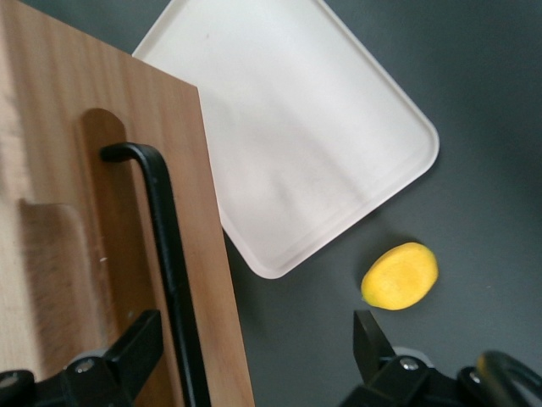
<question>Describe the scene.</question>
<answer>A wooden piece with a black handle sits on the left, partly covering a pale rectangular tray with rounded corners. A yellow lemon rests on the dark grey surface to the right. Black gripper parts show along the bottom edge.</answer>
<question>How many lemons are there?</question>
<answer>There is one lemon.</answer>
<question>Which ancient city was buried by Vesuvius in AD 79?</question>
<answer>Pompeii</answer>
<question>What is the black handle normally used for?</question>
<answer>It is normally gripped to pull something open or shut.</answer>
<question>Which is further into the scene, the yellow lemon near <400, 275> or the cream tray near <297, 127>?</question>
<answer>cream tray</answer>
